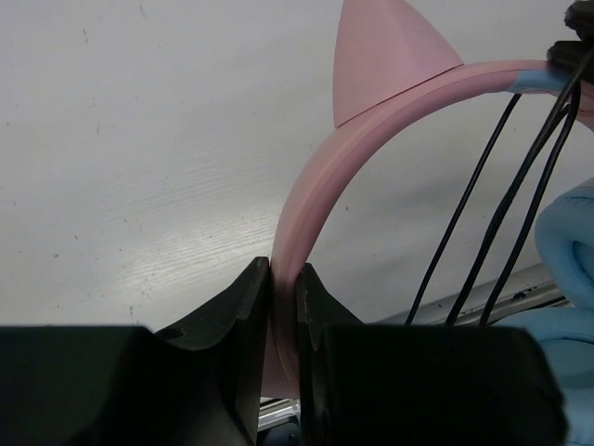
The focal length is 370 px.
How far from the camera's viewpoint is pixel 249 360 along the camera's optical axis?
0.300 feet

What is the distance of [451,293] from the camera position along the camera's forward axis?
0.357m

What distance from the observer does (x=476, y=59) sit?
37.6 centimetres

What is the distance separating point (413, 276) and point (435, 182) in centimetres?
9.7

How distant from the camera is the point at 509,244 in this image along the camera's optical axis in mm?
360

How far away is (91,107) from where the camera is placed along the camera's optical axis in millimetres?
368

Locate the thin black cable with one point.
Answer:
(458, 213)

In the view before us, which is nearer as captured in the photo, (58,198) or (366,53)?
(366,53)

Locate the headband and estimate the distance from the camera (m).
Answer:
[311, 186], 0.115 m

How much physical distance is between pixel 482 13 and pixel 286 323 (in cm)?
41.4

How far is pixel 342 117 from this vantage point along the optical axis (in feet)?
0.414

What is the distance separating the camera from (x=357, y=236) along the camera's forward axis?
0.360m

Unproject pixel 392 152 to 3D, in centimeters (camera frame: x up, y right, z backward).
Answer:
(7.4, 9.6, -36.7)

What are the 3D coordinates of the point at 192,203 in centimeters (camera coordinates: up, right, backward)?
(2.3, -10.3, -36.1)

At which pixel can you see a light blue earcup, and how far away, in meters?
(568, 242), 0.173 meters

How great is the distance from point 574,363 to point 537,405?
0.556 feet

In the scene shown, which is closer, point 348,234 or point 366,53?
point 366,53

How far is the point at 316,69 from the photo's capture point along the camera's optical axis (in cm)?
37.4

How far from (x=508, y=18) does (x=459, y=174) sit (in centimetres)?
17.8
